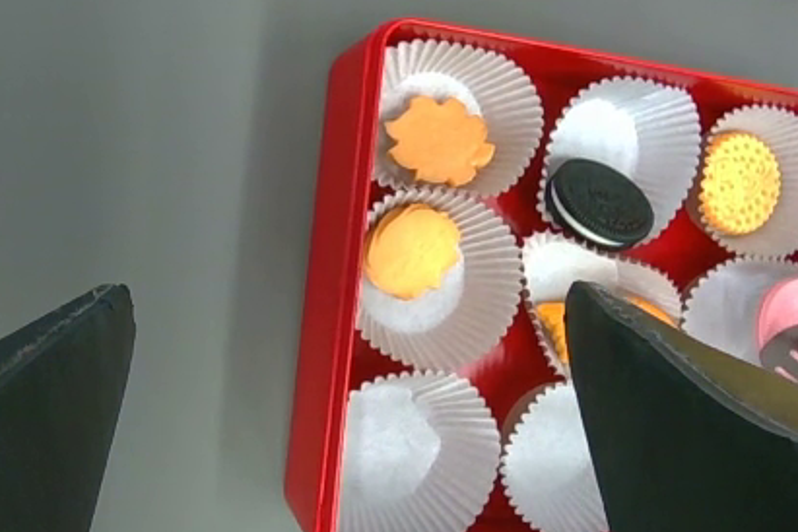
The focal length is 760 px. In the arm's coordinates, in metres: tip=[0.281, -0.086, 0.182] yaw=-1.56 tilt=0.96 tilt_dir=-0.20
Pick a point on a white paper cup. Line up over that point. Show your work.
White paper cup: pixel (750, 299)
Going straight down, the gripper lands at: (235, 276)
Offset right in the picture ≈ 0.232 m
Offset up in the picture ≈ -0.013 m
Picture right, in the arm's axes = (cos(yaw), sin(yaw)) = (cos(-1.56), sin(-1.56)) = (0.011, -1.000)
Picture up, in the arm's axes = (-sin(yaw), cos(yaw)) = (1.000, 0.011)
Move = offset right × picture right + offset up × picture up = 0.232 × (0.011, -1.000) + (-0.013) × (1.000, 0.011) = (-0.010, -0.232) m
New position = tip + move = (0.281, -0.086) + (-0.010, -0.232) = (0.271, -0.318) m
Distance to move = √((-0.010)² + (-0.232)²) = 0.232 m
Already lined up (within 0.02 m)? 0.232 ≥ 0.02, so no
